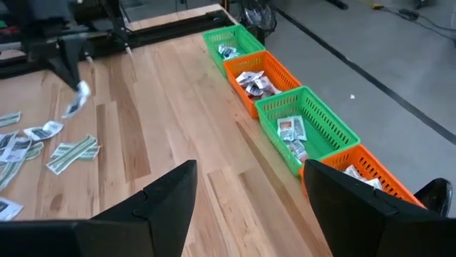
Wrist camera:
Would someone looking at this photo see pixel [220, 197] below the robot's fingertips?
yes

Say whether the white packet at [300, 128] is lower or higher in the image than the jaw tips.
higher

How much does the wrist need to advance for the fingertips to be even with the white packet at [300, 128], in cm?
31.1

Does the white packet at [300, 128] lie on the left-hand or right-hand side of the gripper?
right

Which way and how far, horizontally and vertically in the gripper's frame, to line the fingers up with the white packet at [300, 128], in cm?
11.7 to the right; 9.8 down

